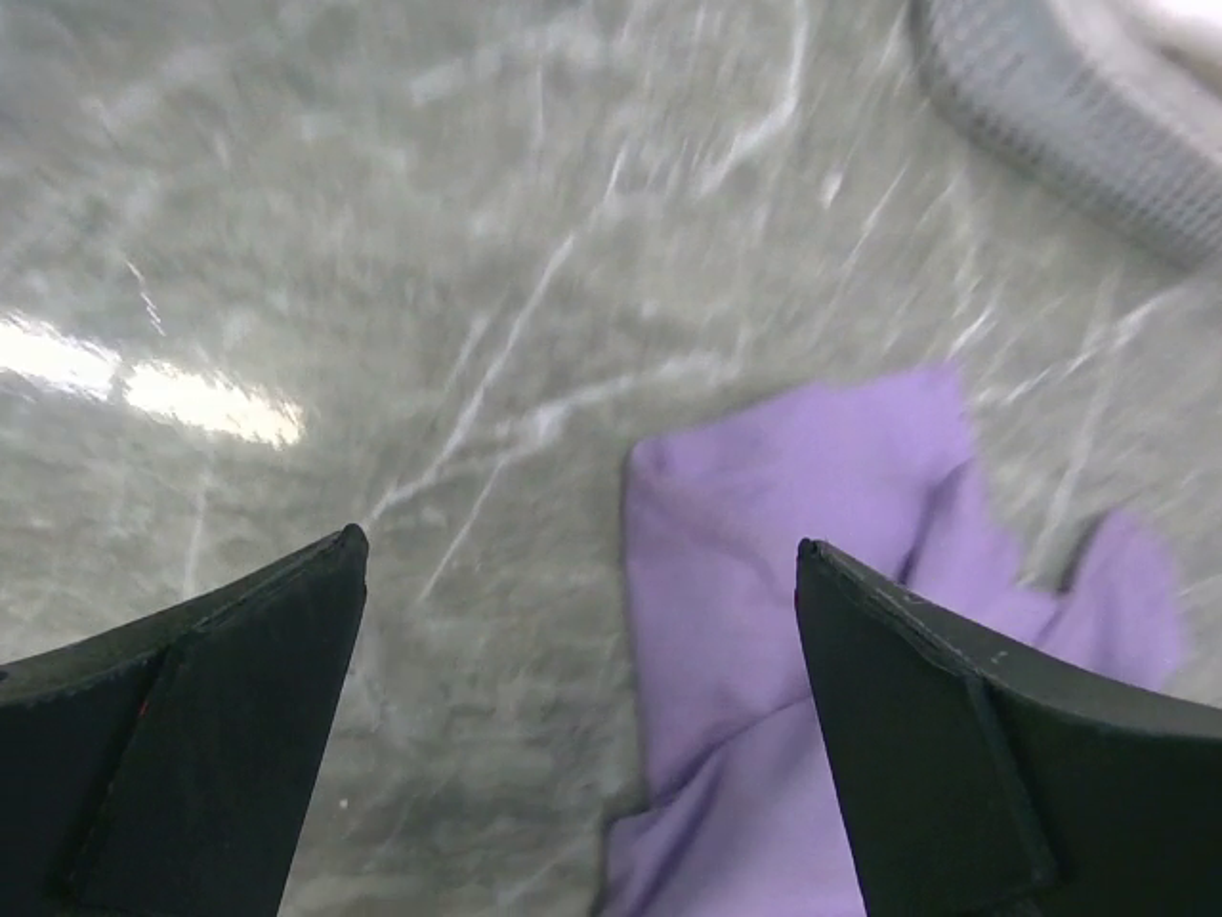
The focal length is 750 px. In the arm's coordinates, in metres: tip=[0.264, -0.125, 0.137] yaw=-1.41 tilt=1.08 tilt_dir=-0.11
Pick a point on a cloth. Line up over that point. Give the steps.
Cloth: pixel (867, 469)
Spot straight below the gripper: (430, 554)
Offset right in the picture: about 0.201 m
Offset up in the picture: about 0.041 m
Picture right, in the arm's axes = (cos(yaw), sin(yaw)) = (cos(-1.41), sin(-1.41)) = (0.160, -0.987)
Picture up, in the arm's axes = (-sin(yaw), cos(yaw)) = (0.987, 0.160)
Move = offset right * picture right + offset up * picture up = 0.201 * (0.160, -0.987) + 0.041 * (0.987, 0.160) = (0.073, -0.192) m
Target = tip + move = (0.264, -0.125) + (0.073, -0.192) = (0.337, -0.317) m
Distance to move = sqrt(0.073^2 + (-0.192)^2) = 0.205 m
Lined up to begin with (within 0.02 m)? 0.205 >= 0.02, so no
